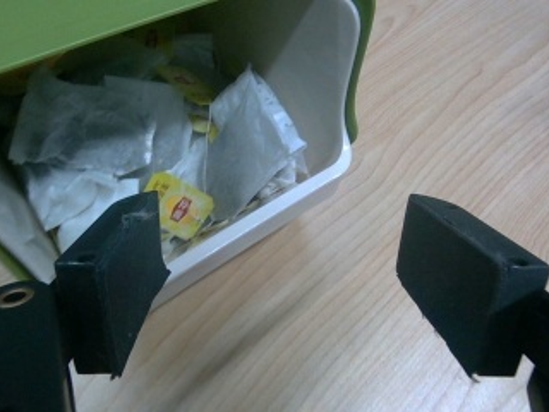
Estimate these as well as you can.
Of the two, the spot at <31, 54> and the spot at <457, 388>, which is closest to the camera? The spot at <31, 54>
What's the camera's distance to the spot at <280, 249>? 21.0 cm
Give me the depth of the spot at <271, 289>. 19.7 cm
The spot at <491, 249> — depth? 7.3 cm
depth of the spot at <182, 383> 16.7 cm
